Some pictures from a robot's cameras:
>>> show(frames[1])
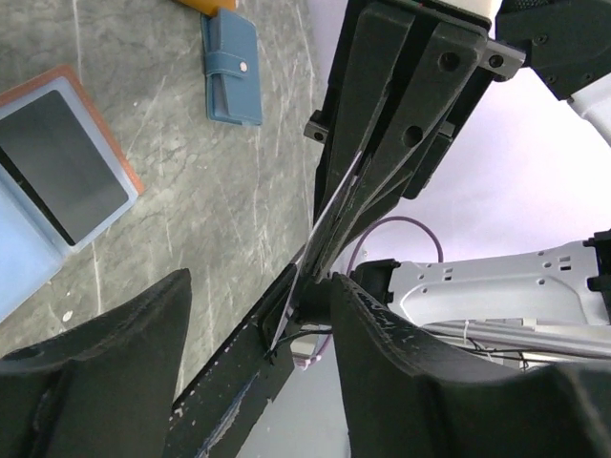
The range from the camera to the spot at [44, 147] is 24 centimetres.
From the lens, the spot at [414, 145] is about 19 centimetres away.
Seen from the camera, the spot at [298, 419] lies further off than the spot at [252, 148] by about 11 centimetres.
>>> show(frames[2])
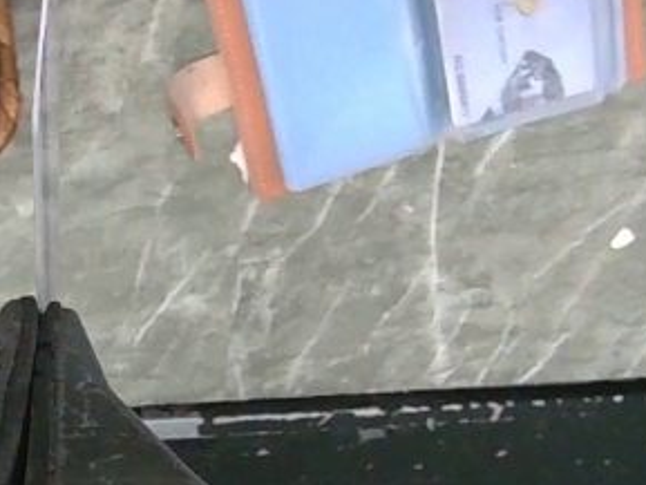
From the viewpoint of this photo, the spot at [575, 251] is 45 centimetres away.
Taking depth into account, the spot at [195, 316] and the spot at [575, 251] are 17 centimetres apart.
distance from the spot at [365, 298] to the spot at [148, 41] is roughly 15 centimetres
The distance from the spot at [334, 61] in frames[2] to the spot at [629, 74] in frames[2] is 13 centimetres.
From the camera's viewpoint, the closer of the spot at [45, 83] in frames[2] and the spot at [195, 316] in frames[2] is the spot at [45, 83] in frames[2].
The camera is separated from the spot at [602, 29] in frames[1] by 22 centimetres.
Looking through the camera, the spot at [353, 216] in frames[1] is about 20 centimetres away.
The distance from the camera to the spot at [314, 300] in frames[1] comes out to 54 centimetres.
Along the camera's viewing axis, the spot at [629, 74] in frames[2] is 42 centimetres out.
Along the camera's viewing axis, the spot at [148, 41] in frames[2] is 34 centimetres out.
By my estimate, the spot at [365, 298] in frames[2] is 42 centimetres from the camera.
